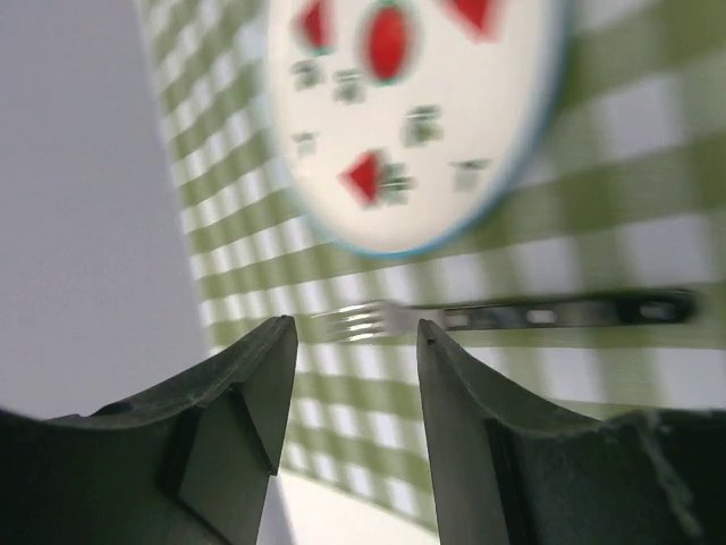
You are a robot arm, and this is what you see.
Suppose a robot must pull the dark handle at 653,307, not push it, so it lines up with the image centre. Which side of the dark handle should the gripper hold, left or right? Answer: Left
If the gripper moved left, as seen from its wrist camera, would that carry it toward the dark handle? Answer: No
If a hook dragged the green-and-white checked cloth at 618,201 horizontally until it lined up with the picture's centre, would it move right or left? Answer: Left
